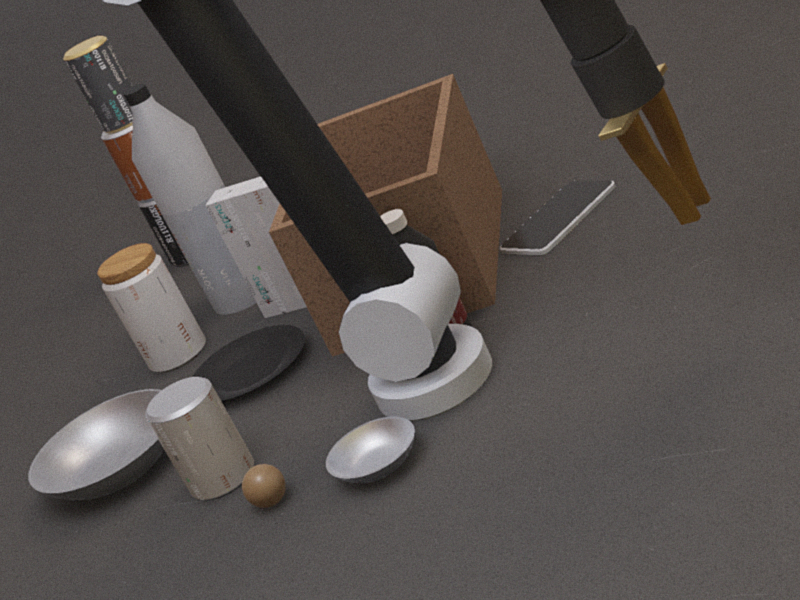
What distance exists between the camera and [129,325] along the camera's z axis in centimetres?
175.0

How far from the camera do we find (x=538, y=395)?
54.38 inches

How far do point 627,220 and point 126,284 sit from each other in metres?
0.60

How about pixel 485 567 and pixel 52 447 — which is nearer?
pixel 485 567

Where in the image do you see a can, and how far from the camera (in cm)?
(101,82), 194.7 cm

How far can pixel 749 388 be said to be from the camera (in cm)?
125.0

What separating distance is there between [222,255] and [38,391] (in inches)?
12.66

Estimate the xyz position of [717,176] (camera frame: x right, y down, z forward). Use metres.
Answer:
(0.363, -0.141, 1.624)

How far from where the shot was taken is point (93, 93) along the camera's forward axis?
1.96 metres

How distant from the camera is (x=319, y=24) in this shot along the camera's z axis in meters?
2.95

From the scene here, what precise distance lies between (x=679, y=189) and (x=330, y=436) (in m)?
0.46

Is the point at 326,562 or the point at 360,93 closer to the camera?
the point at 326,562

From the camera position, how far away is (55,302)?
2.17m

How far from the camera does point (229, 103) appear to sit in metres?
1.32

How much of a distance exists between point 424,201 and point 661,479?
46.3 cm

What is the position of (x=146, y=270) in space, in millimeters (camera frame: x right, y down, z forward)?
(-307, -36, 1725)

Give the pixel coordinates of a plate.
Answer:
(251, 360)

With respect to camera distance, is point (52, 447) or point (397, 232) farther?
point (52, 447)

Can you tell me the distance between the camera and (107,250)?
89.49 inches
